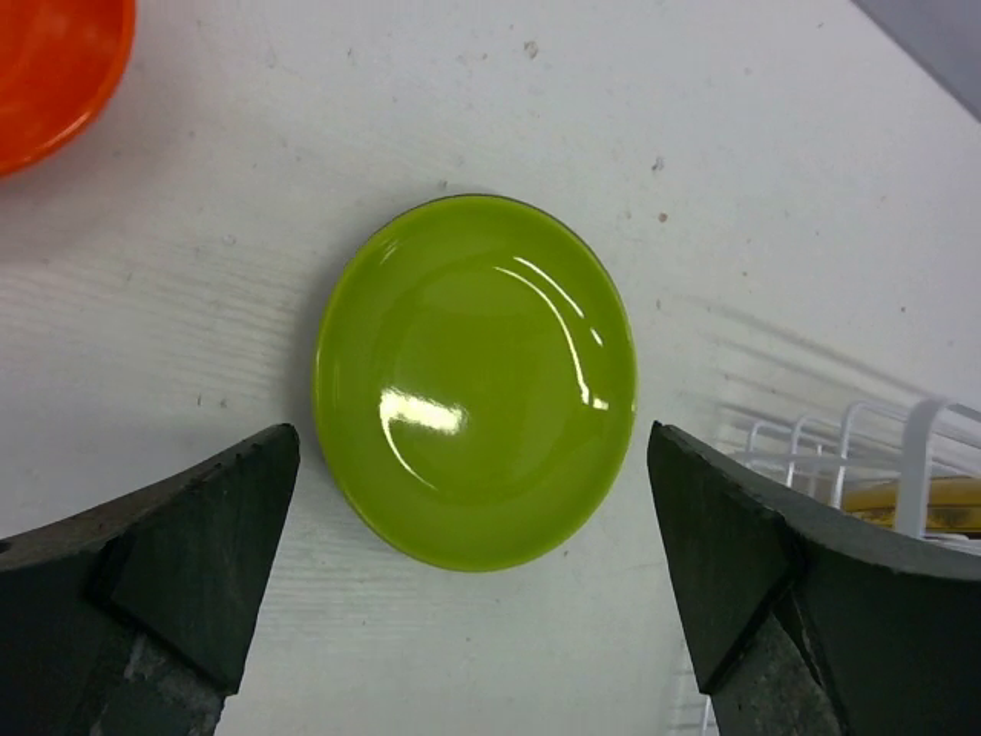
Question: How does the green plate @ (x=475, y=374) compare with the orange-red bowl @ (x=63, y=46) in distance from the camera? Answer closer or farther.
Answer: farther

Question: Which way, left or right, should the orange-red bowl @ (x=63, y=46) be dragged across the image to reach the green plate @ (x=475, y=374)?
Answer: right

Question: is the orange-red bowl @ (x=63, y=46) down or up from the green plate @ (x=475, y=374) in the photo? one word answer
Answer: up

